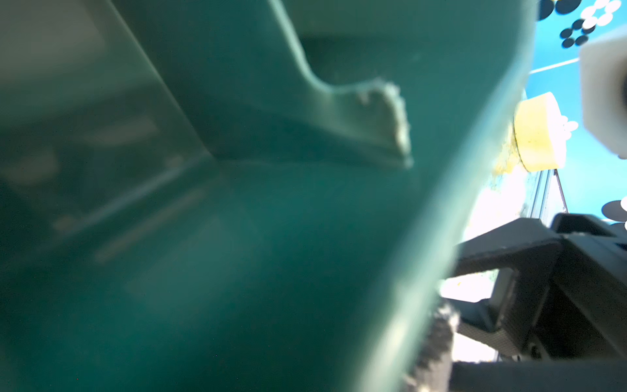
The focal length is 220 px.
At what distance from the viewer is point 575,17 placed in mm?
334

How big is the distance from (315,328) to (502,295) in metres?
0.095

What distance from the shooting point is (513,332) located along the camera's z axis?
10.1 centimetres

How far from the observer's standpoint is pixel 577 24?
13.19 inches

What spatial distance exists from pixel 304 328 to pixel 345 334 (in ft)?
0.034

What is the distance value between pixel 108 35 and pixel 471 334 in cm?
18.8

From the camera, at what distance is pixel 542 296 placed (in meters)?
0.095

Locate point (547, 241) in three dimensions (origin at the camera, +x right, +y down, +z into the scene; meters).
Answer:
(0.090, 0.023, 0.089)

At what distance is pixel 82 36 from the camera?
6.4 centimetres

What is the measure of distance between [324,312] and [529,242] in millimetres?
92

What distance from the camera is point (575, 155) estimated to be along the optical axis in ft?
1.379

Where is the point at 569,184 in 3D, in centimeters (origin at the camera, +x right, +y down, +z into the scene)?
(49.9, 0.6, 44.7)

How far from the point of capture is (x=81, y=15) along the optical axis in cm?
6.3

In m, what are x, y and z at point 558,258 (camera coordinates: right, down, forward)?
(0.095, 0.030, 0.090)

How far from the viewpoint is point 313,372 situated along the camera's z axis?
0.051m

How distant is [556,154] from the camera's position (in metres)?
0.300
